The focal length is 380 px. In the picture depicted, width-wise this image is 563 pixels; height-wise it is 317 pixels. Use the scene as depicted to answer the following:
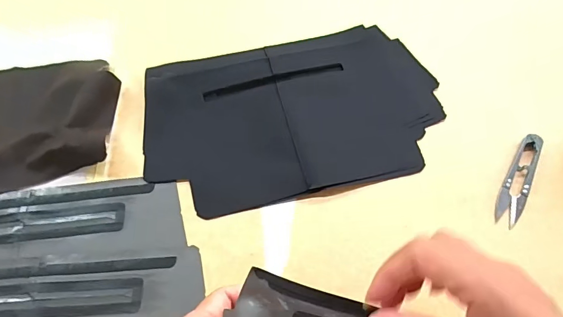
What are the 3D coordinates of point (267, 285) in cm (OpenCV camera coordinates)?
(-1.0, 9.1, 27.7)

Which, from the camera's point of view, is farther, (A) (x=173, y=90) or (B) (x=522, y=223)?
(A) (x=173, y=90)

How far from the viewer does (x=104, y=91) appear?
0.412 m

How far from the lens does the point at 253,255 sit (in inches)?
13.49

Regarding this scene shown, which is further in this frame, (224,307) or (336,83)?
(336,83)

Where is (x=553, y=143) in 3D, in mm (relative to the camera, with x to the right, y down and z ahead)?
(272, -15, 385)

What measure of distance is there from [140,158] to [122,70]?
12.4 cm

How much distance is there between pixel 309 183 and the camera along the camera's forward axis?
1.199ft

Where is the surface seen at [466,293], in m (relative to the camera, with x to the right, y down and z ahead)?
(0.098, 0.072, 0.204)

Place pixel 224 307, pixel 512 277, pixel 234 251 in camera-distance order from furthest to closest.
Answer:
1. pixel 234 251
2. pixel 224 307
3. pixel 512 277

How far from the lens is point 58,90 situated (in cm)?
42.4

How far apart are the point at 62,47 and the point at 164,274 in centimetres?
31.8

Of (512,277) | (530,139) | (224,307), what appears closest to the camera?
(512,277)

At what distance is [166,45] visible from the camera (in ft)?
1.562

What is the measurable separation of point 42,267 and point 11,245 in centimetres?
4.1

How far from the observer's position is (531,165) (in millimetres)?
374

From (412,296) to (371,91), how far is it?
23.4 centimetres

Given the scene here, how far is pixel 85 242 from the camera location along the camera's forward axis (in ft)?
1.139

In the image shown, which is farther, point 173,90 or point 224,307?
point 173,90

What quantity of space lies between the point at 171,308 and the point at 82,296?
0.247 feet

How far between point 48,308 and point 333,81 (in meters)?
0.343

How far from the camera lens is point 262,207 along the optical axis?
1.199 ft

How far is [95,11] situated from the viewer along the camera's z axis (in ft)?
1.645
